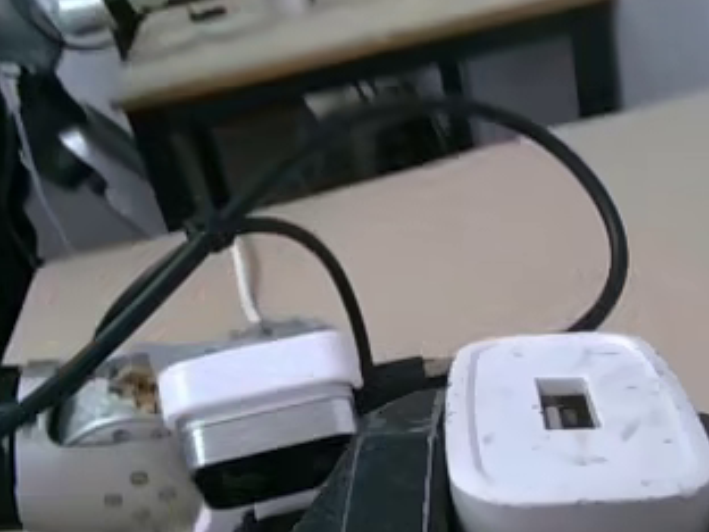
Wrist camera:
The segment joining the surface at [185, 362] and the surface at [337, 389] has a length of 37mm.
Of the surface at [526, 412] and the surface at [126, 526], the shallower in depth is the surface at [526, 412].
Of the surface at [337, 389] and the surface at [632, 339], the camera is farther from the surface at [337, 389].
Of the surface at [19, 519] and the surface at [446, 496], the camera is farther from the surface at [19, 519].
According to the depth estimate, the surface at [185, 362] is 225mm from the camera.
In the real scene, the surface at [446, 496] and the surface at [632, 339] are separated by 29mm, point to point.
